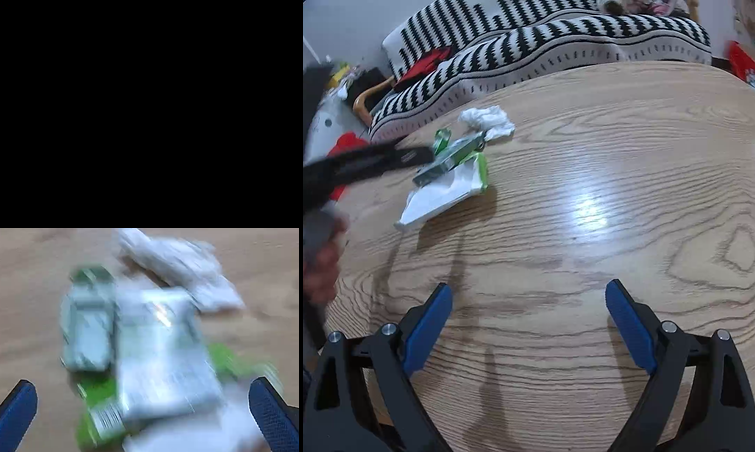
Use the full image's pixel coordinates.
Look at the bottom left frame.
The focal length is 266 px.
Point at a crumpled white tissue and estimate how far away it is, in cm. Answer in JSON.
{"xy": [177, 265], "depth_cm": 21.2}
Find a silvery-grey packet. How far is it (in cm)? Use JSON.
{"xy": [161, 354], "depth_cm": 15.1}
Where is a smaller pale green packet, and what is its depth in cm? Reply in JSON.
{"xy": [87, 329], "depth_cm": 17.5}
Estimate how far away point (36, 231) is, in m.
0.27
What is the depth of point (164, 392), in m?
0.13
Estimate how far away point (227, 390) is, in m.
0.14
